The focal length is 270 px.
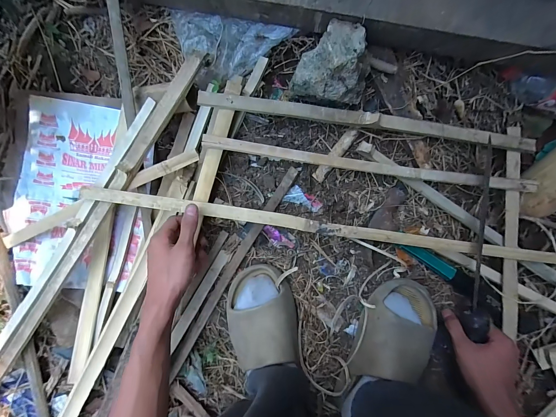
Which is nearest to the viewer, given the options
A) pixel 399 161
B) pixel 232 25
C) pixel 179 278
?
pixel 179 278

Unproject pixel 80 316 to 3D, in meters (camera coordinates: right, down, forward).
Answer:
(-0.344, 0.187, 0.477)

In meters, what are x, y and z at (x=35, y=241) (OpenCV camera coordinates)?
(-0.407, 0.055, 0.460)

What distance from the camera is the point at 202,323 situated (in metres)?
0.489

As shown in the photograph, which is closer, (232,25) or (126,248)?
(232,25)

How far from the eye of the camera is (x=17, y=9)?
0.457m

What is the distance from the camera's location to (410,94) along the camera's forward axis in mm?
409

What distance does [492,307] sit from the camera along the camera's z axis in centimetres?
44.2

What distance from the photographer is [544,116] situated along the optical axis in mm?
439

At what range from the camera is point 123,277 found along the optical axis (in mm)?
487

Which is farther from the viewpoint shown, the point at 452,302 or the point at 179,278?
the point at 452,302

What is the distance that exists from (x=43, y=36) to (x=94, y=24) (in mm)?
102

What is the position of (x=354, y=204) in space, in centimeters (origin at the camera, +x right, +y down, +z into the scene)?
(12.6, -0.7, 45.3)

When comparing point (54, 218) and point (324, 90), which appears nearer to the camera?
point (324, 90)

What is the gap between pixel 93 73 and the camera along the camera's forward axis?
0.473 metres

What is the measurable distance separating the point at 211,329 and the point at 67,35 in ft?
1.847

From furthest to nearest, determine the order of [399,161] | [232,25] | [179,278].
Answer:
[399,161]
[232,25]
[179,278]

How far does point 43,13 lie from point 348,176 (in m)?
0.566

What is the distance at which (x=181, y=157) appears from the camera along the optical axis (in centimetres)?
41.7

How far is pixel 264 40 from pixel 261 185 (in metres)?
0.223

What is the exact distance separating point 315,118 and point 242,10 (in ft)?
0.586

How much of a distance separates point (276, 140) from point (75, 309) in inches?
17.89

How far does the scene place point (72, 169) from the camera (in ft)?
1.540
